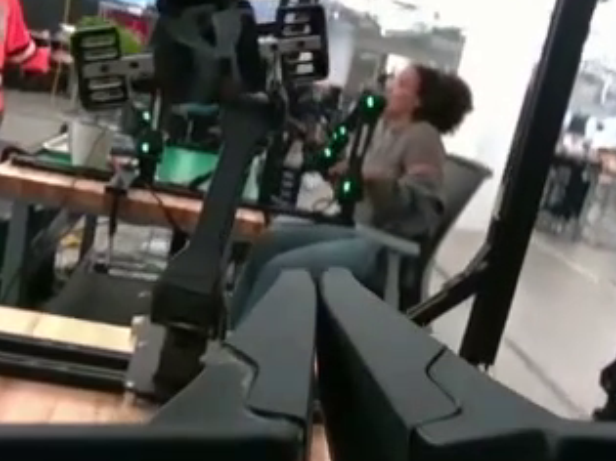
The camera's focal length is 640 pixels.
Prompt: Is point (x=564, y=198) nearer the camera than point (x=579, y=26), or is it the reverse?
Response: point (x=579, y=26)

Prompt: How far does point (x=194, y=186) lie from the point of view of this shot (m)? Round it. Leave out the unit.
Response: 1.9

Prompt: Would point (x=372, y=192) be more than 1.6 metres from the camera in this shot?
Response: yep

Prompt: how far away is point (x=448, y=297) from the camera in this shot
In m, please. Round it. Leave out the unit.
Response: 0.8

Prompt: Pick the farther one: point (x=126, y=252) or point (x=532, y=170).
Response: point (x=126, y=252)

Prompt: Say how far point (x=532, y=170) is from point (x=564, y=198). In m, please. Round it. Leave out the unit.
Response: 4.6

Prompt: Kindly provide the distance between point (x=372, y=192) and point (x=194, y=186). In m, please. Round it. Leave out the unit.
Response: 0.7

